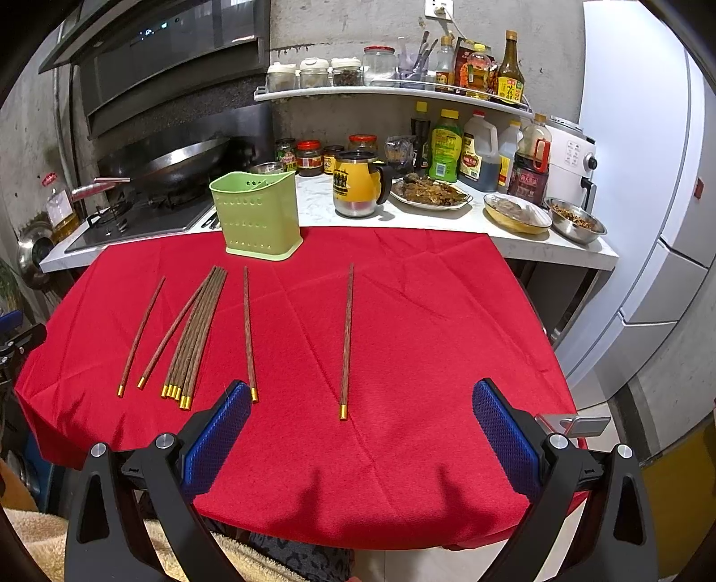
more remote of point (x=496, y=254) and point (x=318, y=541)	Point (x=496, y=254)
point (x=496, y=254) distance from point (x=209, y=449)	524 millimetres
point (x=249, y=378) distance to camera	282 millimetres
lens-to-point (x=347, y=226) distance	529 millimetres
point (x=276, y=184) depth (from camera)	364 millimetres
